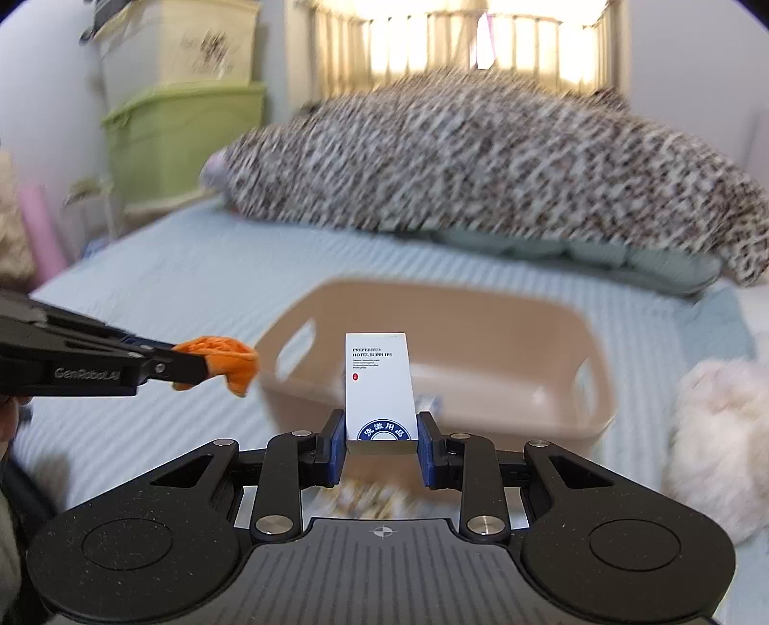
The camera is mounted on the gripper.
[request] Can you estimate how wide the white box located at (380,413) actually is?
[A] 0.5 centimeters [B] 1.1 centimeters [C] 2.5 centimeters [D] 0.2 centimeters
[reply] [C] 2.5 centimeters
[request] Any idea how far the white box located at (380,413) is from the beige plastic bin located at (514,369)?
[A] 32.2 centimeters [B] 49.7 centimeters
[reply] [A] 32.2 centimeters
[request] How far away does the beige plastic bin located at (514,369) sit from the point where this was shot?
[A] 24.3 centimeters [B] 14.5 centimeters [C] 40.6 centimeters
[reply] [C] 40.6 centimeters
